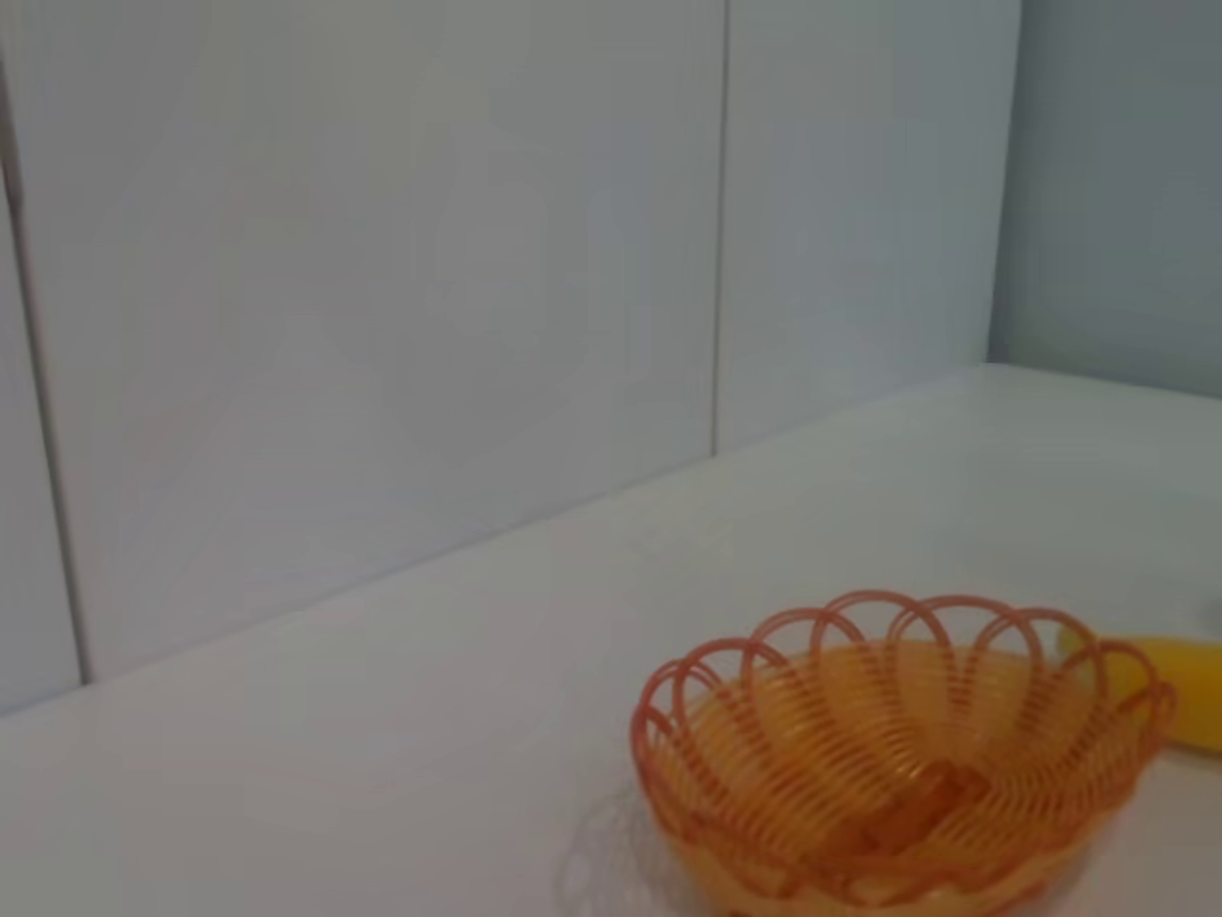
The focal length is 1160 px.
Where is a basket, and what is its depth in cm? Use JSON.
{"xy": [909, 772], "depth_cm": 38.0}
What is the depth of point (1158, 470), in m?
0.695
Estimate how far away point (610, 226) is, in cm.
61.4
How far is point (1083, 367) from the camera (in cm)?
94.7
